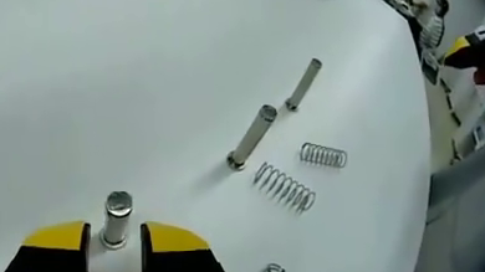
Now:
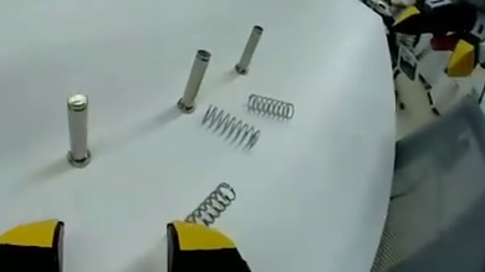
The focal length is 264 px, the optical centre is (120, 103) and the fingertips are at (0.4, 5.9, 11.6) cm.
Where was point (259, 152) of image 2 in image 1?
[313, 214]
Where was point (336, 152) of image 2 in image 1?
[381, 201]
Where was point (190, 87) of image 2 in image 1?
[246, 144]
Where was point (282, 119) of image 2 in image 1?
[334, 169]
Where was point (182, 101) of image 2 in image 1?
[232, 156]
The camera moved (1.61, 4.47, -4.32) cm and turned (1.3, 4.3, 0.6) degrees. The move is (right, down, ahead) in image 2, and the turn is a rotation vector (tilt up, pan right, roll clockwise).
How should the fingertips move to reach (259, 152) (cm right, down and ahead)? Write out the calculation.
Match in image 1: (313, 214)
Lens distortion: too large to triangulate
Depth by eye ≈ 20.2 cm
Right of the camera ≈ 12.0 cm
Down from the camera ≈ 4.2 cm
From the fingertips = (right, down, depth) - fingertips = (12.0, 4.2, 20.2) - (0.4, 5.9, 11.6) = (11.6, -1.7, 8.6) cm
Between the fingers? no
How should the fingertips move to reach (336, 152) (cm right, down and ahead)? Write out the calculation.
Match in image 1: (381, 201)
Lens distortion: too large to triangulate
Depth by eye ≈ 20.6 cm
Right of the camera ≈ 22.9 cm
Down from the camera ≈ 5.2 cm
From the fingertips = (right, down, depth) - fingertips = (22.9, 5.2, 20.6) - (0.4, 5.9, 11.6) = (22.5, -0.7, 9.0) cm
Between the fingers? no
